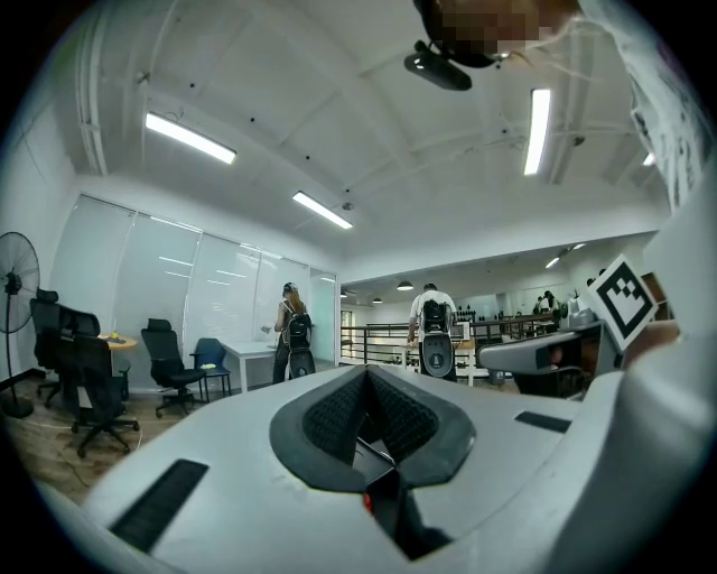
Question: How far is the surface at (344,253) from me, looking through this camera? (in cm)
Answer: about 456 centimeters

Question: The surface at (360,132) is how far from the camera? (in cm)
Answer: about 206 centimeters

Question: How far is the surface at (258,176) away from the surface at (344,253)? (in cm)
Answer: about 275 centimeters

